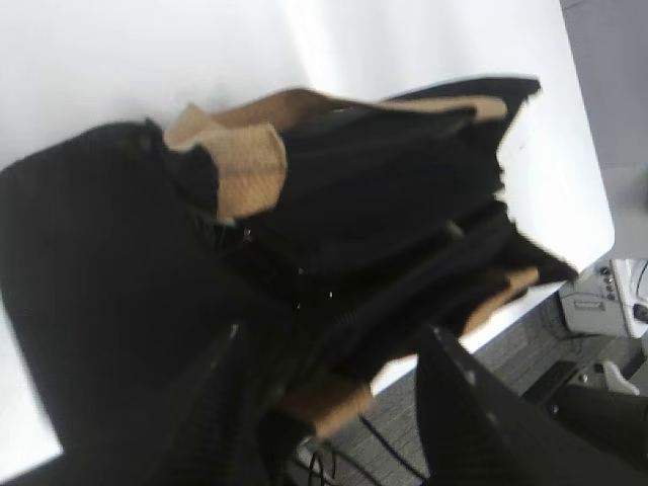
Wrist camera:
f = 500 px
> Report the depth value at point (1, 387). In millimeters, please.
approximately 193 mm
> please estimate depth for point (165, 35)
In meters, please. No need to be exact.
approximately 0.27 m
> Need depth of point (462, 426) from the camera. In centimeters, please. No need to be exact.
approximately 9 cm
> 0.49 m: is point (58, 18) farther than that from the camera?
no
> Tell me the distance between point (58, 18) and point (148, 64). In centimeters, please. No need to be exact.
approximately 4 cm
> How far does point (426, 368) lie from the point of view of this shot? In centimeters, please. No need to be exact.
approximately 11 cm
